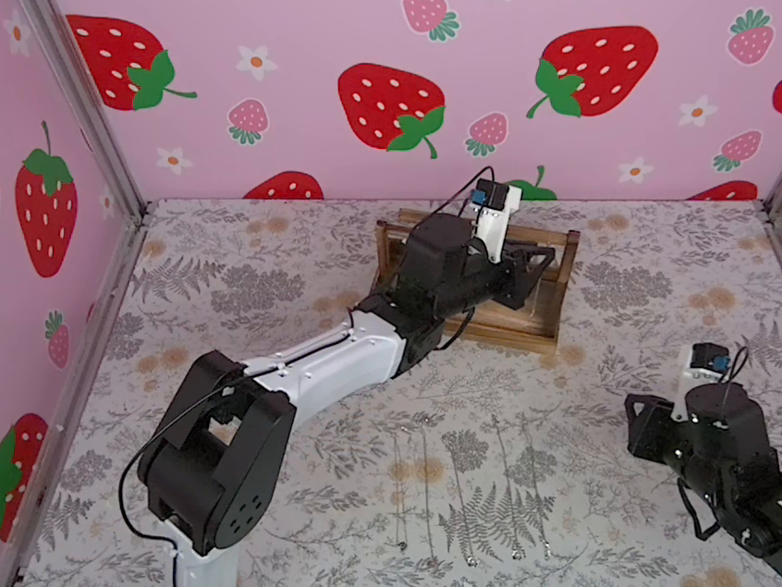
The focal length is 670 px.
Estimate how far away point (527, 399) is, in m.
0.99
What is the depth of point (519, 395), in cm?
99.6
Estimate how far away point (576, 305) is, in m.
1.10
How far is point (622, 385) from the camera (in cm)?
100.2
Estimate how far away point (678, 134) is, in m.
1.17
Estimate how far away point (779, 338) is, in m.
1.06
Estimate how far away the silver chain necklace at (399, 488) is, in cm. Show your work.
Endpoints: (399, 426), (399, 549)
Actual size ≈ 16.4 cm
Size in pixels = 549 - 426 = 123 px
Distance from the camera = focal length * actual size / size in pixels = 670 * 16.4 / 123 = 89.3 cm
